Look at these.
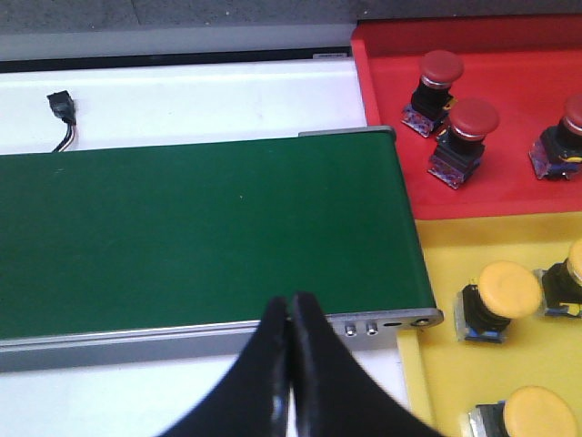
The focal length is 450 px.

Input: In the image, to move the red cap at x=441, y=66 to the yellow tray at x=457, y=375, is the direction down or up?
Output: down
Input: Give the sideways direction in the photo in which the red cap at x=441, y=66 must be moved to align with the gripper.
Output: left
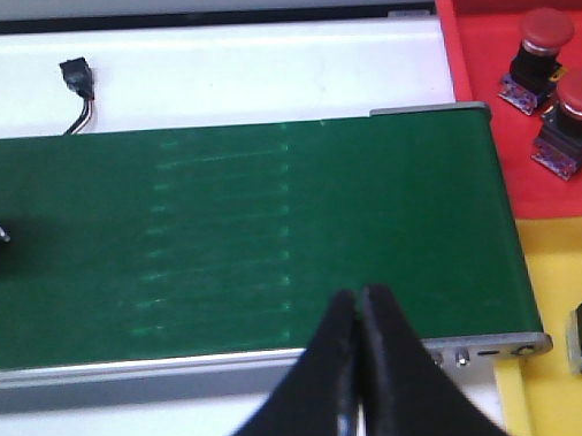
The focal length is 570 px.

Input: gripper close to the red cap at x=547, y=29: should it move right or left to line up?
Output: right
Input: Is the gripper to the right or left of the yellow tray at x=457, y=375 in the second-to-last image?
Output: left
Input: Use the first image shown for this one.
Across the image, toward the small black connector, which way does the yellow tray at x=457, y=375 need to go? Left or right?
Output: left
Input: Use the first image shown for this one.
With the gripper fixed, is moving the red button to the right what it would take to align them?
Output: no
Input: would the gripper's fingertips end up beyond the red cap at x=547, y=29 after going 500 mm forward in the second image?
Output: yes
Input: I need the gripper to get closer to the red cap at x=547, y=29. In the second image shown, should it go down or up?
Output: up
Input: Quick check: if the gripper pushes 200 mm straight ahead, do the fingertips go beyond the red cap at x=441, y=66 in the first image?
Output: no
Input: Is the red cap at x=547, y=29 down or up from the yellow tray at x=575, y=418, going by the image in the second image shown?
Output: up
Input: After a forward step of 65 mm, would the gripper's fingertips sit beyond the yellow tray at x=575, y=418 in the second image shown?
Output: no
